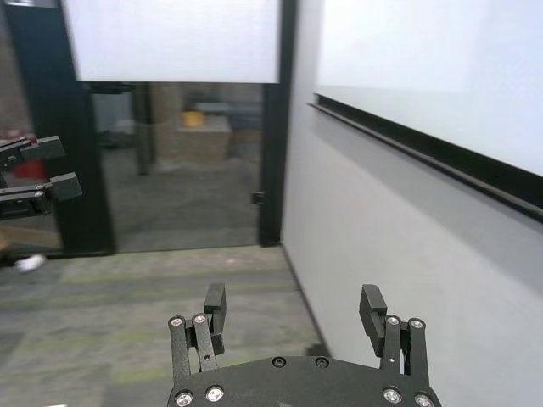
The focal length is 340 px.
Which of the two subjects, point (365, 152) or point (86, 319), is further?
point (86, 319)

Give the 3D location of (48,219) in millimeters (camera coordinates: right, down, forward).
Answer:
(-1268, 79, 1889)

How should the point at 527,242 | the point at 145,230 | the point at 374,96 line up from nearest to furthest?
the point at 527,242, the point at 374,96, the point at 145,230

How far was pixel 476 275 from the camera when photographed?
618 millimetres

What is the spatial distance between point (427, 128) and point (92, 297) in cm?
174.1

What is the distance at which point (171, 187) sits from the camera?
1953mm

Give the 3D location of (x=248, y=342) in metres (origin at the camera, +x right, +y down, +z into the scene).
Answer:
(-0.105, 0.617, 1.496)

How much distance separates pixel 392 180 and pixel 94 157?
1550 mm

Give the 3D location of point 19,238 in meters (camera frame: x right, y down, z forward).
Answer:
(-1.455, 0.192, 1.910)

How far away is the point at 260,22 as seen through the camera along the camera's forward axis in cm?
160.4

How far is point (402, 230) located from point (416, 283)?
134 millimetres

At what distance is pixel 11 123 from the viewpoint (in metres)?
1.628

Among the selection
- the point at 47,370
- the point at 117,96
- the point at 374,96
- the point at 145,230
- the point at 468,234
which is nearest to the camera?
the point at 468,234

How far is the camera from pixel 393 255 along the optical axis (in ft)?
2.947

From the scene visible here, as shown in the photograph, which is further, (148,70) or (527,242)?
(148,70)

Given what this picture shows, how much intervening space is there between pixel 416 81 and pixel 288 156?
1.182 meters

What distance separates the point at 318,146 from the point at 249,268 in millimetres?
926

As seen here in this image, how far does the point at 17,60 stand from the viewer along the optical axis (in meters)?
1.512

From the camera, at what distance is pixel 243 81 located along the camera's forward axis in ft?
5.640

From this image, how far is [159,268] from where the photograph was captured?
1.977 m

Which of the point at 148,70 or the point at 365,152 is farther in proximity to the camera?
the point at 148,70

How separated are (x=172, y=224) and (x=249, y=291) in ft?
2.124

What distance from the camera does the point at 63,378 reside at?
1303 millimetres
